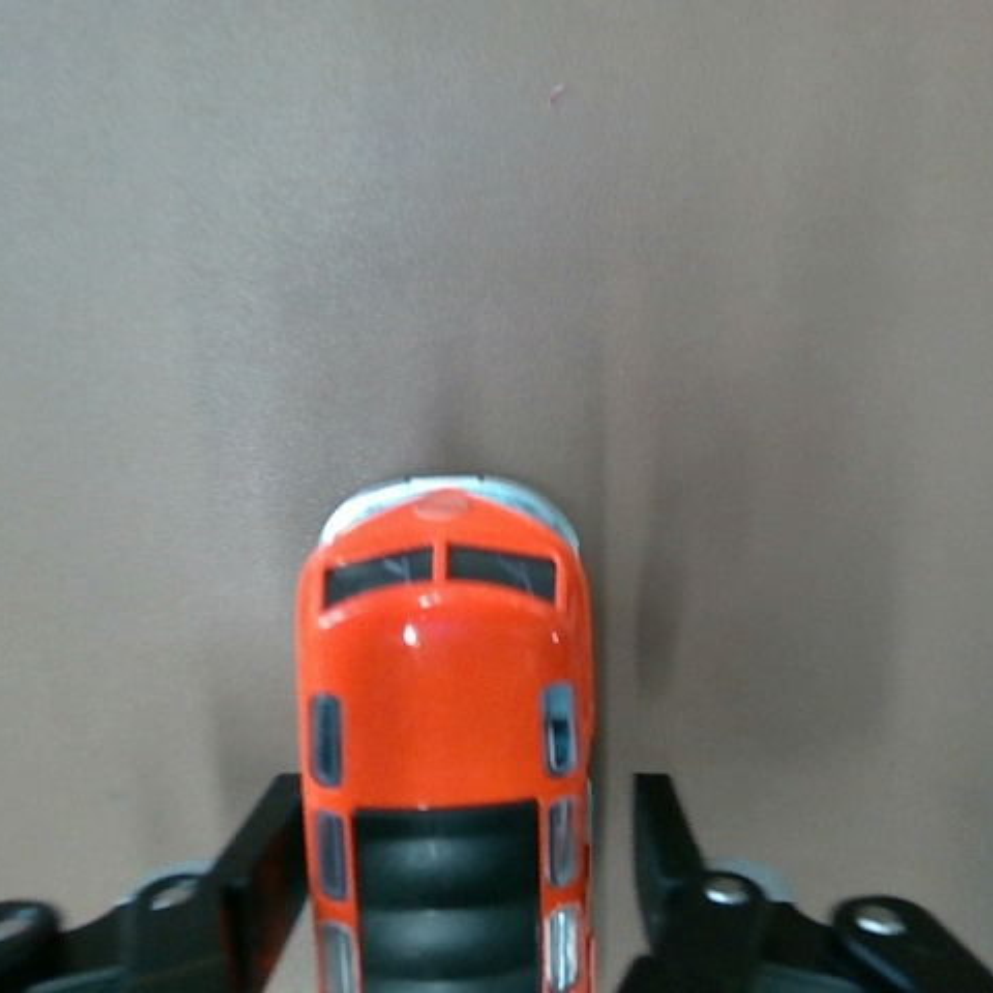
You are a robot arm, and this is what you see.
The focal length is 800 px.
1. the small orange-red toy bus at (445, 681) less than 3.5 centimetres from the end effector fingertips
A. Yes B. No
B. No
